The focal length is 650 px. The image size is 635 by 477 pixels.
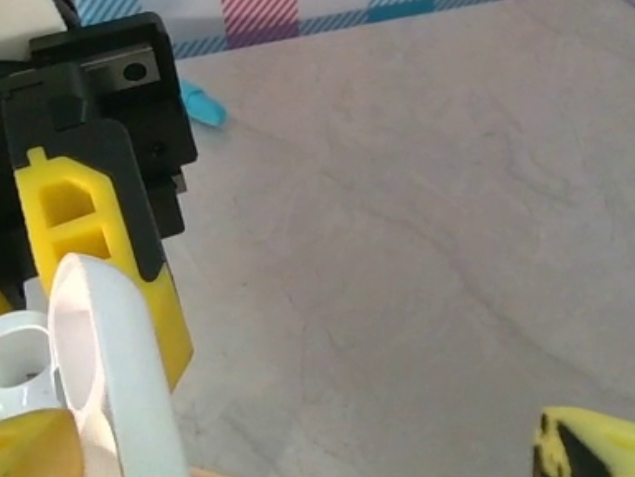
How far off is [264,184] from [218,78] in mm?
173

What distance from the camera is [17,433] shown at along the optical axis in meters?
0.08

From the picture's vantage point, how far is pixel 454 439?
38.7cm

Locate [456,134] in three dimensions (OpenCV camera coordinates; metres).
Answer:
(0.124, -0.093, 0.580)

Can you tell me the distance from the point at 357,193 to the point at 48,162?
40.4 centimetres

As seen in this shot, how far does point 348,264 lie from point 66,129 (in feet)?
1.15

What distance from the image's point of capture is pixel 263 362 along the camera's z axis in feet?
1.40

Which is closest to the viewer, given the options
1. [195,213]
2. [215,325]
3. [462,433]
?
[462,433]

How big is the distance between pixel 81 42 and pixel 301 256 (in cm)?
33.9

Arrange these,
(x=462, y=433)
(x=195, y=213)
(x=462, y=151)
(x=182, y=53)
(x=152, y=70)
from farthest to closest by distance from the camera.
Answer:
(x=182, y=53)
(x=462, y=151)
(x=195, y=213)
(x=462, y=433)
(x=152, y=70)

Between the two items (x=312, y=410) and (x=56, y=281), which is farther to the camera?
(x=312, y=410)

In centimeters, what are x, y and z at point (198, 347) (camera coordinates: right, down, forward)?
(-7.9, 7.2, 43.4)

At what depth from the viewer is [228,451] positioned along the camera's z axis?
38.5 centimetres

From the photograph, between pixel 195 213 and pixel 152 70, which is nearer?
pixel 152 70

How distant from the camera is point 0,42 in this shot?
15.5 centimetres

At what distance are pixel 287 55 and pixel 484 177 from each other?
0.26m

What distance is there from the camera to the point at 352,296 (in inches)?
18.11

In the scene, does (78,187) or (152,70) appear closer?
(78,187)

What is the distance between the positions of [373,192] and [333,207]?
37 mm

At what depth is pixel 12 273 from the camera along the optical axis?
0.17 meters

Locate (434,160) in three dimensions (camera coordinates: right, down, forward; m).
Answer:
(0.100, -0.067, 0.555)

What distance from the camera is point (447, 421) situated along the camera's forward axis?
39.5 centimetres

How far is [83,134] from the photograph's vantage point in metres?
0.14
